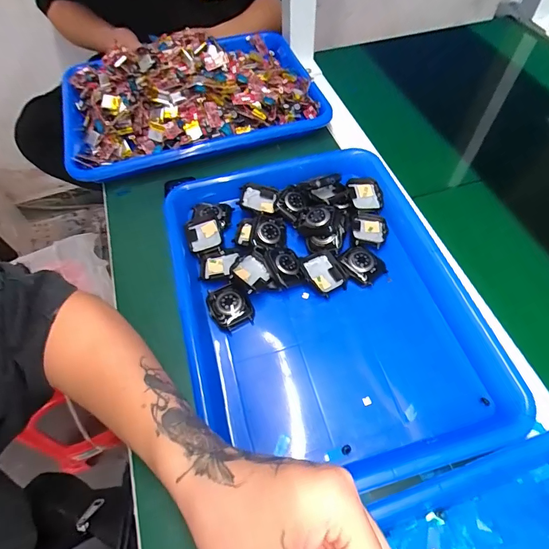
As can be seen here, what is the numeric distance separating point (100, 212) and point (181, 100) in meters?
1.06

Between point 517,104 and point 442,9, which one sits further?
point 442,9

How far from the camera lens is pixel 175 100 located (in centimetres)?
46.7

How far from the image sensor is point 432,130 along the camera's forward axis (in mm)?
843

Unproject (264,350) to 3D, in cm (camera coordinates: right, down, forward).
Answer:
(-0.9, 6.9, 34.2)

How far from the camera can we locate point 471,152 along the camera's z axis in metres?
0.86

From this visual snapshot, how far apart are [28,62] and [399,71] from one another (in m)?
0.97

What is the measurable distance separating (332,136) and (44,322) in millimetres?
398

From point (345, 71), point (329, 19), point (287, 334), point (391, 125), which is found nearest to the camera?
point (287, 334)

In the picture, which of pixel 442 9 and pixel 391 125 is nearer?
pixel 391 125

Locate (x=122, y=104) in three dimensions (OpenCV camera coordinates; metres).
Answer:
(-0.195, -0.218, 0.483)

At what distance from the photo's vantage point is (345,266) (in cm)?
37.7

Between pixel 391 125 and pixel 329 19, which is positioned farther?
pixel 329 19

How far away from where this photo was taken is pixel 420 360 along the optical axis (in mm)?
337

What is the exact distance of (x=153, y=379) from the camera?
257 millimetres

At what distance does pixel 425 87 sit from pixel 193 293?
2.214ft

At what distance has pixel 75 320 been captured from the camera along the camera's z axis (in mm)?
303

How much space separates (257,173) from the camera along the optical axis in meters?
0.43

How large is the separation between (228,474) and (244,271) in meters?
0.20

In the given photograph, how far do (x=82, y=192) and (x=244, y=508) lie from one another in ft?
4.70

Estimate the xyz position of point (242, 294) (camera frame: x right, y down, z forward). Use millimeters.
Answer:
(-31, 19, 363)

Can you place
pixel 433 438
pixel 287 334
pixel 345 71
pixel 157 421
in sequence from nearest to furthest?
pixel 157 421, pixel 433 438, pixel 287 334, pixel 345 71

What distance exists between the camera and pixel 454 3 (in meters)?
1.24
